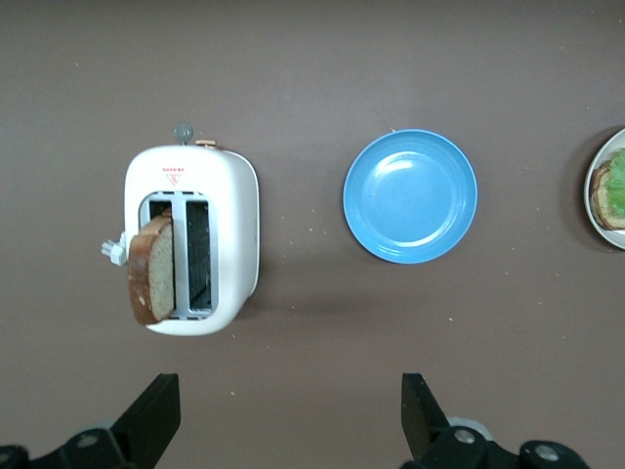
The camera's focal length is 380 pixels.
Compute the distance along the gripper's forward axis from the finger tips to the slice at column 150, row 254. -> 0.204 m
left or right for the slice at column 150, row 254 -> Left
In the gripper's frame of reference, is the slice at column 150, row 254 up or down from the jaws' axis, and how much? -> 0.029 m up
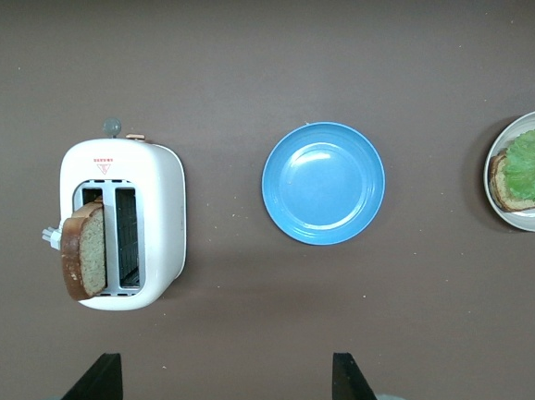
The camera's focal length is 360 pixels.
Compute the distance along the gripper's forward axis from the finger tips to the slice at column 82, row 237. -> 0.228 m
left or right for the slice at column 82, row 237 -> Left
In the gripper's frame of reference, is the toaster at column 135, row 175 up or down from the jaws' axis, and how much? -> 0.100 m up
